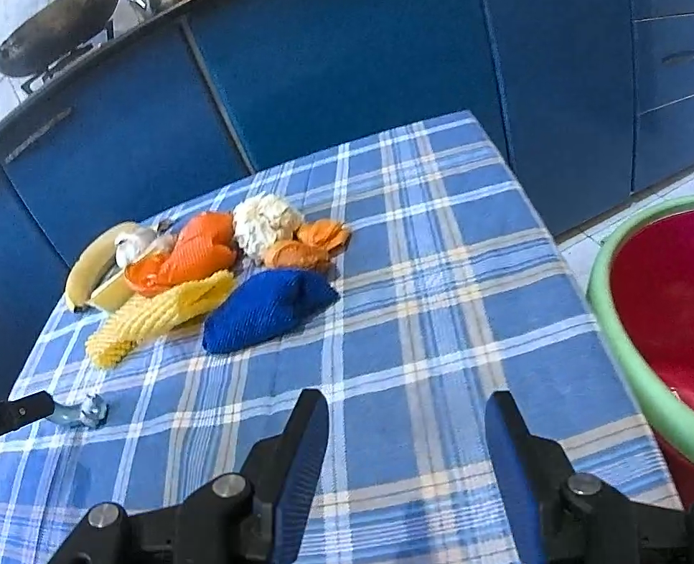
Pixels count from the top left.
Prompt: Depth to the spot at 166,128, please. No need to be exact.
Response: about 62 cm

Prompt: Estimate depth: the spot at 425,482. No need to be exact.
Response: about 18 cm

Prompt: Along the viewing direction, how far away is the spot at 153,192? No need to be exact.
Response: about 67 cm

